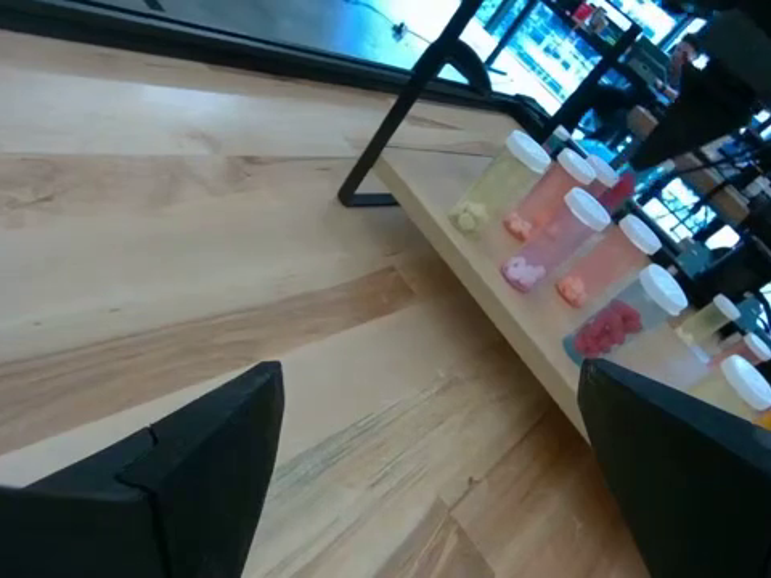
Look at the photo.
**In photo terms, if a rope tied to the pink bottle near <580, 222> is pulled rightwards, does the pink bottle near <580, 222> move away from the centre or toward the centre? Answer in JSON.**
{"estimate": "away from the centre"}

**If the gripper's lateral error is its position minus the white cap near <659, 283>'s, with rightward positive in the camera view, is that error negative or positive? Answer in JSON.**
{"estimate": "negative"}

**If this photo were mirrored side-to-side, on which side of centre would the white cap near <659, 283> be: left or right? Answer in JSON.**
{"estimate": "left"}

